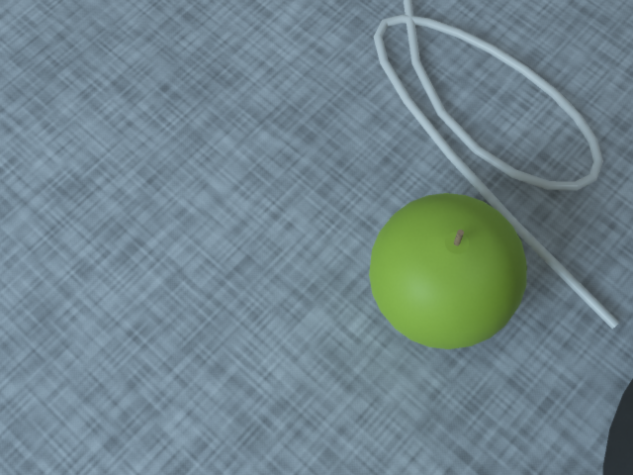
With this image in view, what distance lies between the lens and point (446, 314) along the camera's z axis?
1.113ft

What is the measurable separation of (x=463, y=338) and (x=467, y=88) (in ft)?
0.484

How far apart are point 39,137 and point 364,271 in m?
0.175

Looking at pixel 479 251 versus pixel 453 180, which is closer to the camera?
pixel 479 251

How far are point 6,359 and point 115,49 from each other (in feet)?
0.551

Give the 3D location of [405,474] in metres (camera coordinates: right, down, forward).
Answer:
(0.037, 0.099, 0.364)

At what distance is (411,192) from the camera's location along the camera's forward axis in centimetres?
41.6

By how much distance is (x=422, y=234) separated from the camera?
343mm

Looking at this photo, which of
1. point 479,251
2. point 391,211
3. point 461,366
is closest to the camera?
point 479,251

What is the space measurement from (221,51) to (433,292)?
0.188 meters

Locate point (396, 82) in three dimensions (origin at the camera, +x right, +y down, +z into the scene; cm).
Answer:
(4.0, -7.8, 43.6)

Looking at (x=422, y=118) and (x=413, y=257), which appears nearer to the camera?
(x=413, y=257)

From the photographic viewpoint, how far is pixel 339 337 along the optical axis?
388 mm

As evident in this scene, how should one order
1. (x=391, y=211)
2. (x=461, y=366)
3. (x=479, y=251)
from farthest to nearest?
(x=391, y=211) > (x=461, y=366) > (x=479, y=251)

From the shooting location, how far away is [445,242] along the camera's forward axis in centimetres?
34.0

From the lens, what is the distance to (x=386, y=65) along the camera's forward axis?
440mm

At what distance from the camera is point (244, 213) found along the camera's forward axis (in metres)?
0.413

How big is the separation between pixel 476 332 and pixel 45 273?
198mm

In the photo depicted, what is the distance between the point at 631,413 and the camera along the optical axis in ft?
1.119

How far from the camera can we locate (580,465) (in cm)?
36.4

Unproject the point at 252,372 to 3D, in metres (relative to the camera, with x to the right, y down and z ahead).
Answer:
(-0.028, 0.059, 0.382)

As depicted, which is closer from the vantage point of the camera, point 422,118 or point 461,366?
point 461,366
